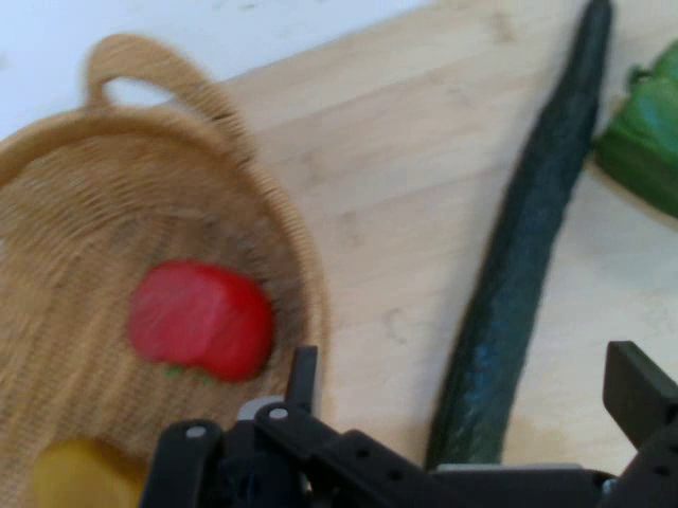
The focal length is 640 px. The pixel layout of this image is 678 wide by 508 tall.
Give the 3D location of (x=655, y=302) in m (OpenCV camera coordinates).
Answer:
(0.173, 0.027, 0.354)

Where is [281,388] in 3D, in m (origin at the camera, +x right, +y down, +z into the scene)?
(-0.035, 0.082, 0.385)

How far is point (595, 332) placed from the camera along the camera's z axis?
35.8cm

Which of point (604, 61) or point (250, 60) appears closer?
point (604, 61)

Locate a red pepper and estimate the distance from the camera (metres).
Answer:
(202, 318), 0.339 metres

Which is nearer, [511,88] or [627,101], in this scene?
[627,101]

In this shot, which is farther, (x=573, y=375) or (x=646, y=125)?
(x=573, y=375)

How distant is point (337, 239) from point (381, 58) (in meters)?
0.123

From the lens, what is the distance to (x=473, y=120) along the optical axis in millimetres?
397

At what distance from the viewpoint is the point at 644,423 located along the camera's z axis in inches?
5.73

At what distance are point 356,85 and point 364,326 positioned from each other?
15.7cm

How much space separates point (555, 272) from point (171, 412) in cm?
24.6

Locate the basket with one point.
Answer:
(286, 245)

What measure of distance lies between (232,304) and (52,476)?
0.140 m

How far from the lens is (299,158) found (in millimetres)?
419

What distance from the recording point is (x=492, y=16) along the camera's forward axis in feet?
1.333

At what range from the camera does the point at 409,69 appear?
0.412 meters

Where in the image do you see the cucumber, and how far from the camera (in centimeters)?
[519,275], 34.5 centimeters

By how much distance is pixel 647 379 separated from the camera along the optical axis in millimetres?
145

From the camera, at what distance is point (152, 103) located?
45.7cm
